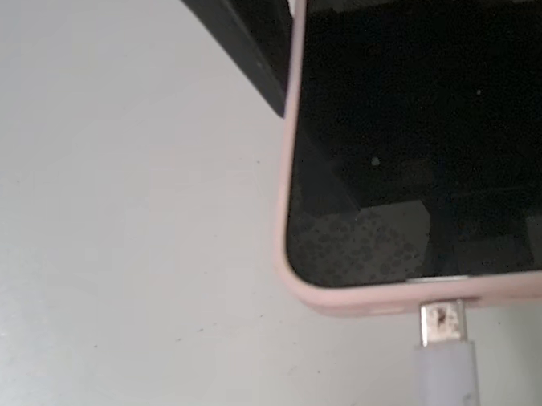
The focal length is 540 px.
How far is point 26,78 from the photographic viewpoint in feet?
0.684

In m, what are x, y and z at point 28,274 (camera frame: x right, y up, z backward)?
(-0.068, -0.021, -0.196)

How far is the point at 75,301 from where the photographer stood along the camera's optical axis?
0.639ft

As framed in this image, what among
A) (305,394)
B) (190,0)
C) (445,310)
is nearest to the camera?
(445,310)

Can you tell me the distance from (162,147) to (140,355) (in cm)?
6.5

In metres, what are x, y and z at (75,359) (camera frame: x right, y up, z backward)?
(-0.055, -0.045, -0.192)

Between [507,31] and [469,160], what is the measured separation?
25 millimetres

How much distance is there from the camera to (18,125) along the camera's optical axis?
206 mm

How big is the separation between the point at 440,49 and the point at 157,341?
13.4 centimetres

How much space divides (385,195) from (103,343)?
0.128 m

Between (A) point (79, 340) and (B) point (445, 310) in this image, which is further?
(A) point (79, 340)

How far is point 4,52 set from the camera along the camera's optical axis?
8.26 inches

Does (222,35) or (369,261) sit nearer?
(369,261)

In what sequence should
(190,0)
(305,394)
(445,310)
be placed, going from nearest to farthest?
(445,310)
(190,0)
(305,394)

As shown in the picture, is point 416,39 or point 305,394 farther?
point 305,394

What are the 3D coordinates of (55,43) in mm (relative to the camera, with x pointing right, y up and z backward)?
(-65, 48, -211)

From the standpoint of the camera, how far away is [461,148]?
0.089m

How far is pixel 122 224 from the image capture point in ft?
0.657

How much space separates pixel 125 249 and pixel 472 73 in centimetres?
13.6

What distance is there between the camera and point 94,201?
0.201 meters

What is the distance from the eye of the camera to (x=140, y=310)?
0.639 feet

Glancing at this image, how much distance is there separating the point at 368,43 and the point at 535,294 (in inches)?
2.21

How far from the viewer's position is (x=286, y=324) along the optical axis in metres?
0.195
